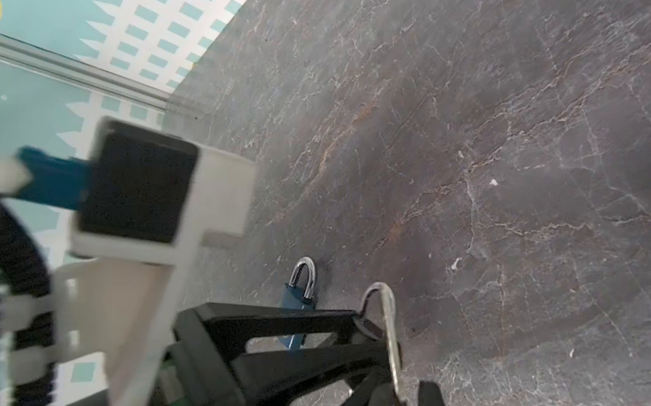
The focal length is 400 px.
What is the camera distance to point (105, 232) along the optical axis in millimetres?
130

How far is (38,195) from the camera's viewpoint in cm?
12.6

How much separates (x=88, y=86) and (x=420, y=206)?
876 mm

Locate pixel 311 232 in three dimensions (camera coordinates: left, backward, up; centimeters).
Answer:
(0.8, -34.7, -2.2)

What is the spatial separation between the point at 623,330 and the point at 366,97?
232 millimetres

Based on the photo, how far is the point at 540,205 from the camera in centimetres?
17.9

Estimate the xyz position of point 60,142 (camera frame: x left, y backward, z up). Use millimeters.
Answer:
(482, -876, 111)

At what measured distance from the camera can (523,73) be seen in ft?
0.654

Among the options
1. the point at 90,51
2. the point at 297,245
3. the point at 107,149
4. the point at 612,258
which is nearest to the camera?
the point at 107,149

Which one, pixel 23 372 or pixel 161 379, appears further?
pixel 161 379

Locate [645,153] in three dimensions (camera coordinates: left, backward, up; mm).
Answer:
(-132, -143, 19)

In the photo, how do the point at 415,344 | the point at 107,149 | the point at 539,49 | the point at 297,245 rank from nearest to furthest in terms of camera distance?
the point at 107,149, the point at 539,49, the point at 415,344, the point at 297,245

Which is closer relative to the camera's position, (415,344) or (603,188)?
(603,188)

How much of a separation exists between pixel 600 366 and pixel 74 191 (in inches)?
7.52

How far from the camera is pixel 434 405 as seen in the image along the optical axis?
0.084 metres

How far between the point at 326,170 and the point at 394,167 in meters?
0.086

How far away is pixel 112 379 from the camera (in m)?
0.149

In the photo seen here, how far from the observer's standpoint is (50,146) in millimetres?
866

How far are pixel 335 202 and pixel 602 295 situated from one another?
20.9 cm

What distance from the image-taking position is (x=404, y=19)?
295 mm

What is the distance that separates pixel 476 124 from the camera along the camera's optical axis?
0.220 meters

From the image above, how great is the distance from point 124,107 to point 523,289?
947 millimetres

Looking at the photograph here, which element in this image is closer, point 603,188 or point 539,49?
point 603,188
